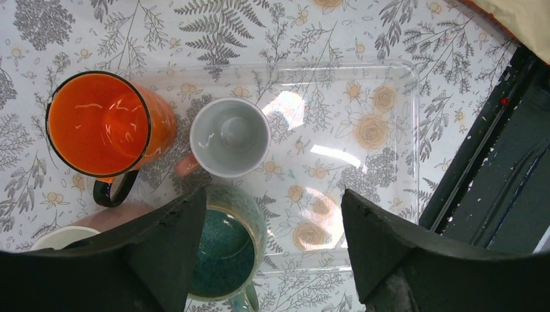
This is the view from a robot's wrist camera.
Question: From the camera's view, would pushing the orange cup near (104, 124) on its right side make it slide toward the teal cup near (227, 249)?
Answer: no

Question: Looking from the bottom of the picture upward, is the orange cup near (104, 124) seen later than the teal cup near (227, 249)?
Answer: yes

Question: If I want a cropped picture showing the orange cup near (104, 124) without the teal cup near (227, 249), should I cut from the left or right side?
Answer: right

